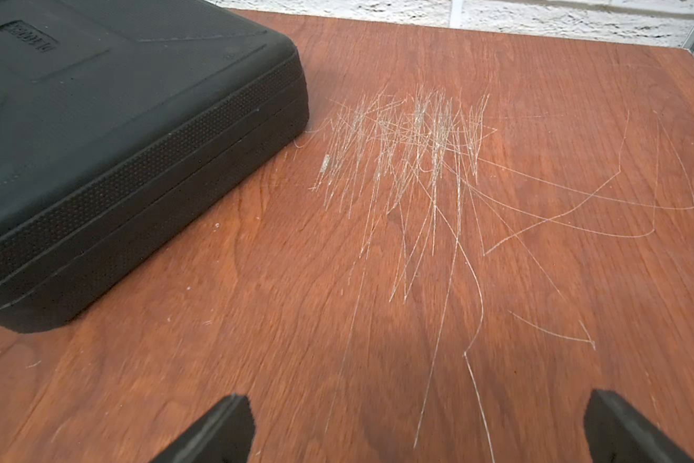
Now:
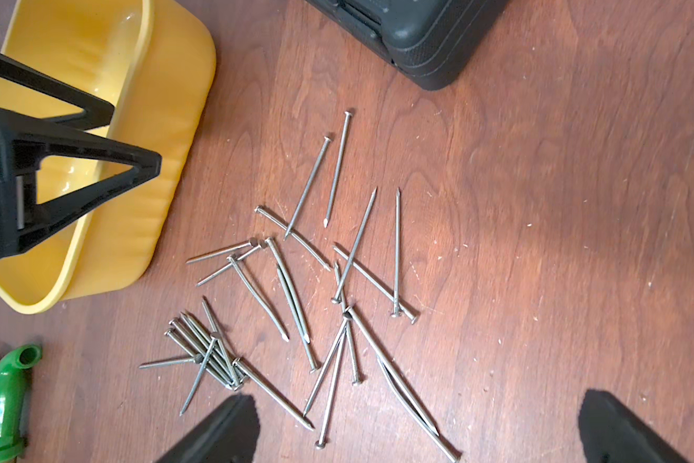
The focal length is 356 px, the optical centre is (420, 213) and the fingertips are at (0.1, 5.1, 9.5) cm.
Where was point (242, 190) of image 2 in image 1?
out of view
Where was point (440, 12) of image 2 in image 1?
[2, 235]
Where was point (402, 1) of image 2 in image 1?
out of view
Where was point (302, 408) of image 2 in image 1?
out of view
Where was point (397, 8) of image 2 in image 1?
out of view
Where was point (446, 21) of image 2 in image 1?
[19, 247]
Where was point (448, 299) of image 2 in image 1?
out of view
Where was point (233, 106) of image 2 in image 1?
out of view
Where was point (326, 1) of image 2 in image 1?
out of view
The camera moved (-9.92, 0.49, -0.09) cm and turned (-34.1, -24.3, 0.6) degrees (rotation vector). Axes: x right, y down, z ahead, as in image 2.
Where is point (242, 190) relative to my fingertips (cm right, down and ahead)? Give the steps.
In image 1: out of view, so can't triangulate
Estimated depth ~ 26.7 cm
Right of the camera = (x - centre x) * depth / focal length = (242 - 420) * 26.7 / 356 = -13.3 cm
Down from the camera = (y - centre y) * depth / focal length = (190 - 213) * 26.7 / 356 = -1.7 cm
Offset = (right, down, depth) - fingertips = (-13.3, -1.7, 26.7) - (0.1, 5.1, 9.5) = (-13.4, -6.8, 17.2) cm
Between the fingers? no
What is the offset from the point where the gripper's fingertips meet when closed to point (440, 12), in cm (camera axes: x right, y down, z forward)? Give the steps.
In image 1: (2, 235)
Lens distortion: small
Without the rotation = (2, 235) rotated by (34.1, 24.3, -0.6) degrees = (224, 33)
Shift in x = 224 - 440 = -216 px
Pixels from centre = 224 - 420 = -196 px
Depth = (focal length * move right - pixels from centre * move ahead) / shift = (356 * (-9.92) - (-196) * (-0.09)) / (-216) = (-3531.52 - 17.64) / (-216) = -3549.16 / (-216) = 16.4 cm
Right of the camera ~ 1.0 cm
Down from the camera ~ -8.6 cm
Offset = (right, down, depth) - fingertips = (1.0, -8.6, 16.4) - (0.1, 5.1, 9.5) = (0.9, -13.7, 6.9) cm
Between the fingers? no
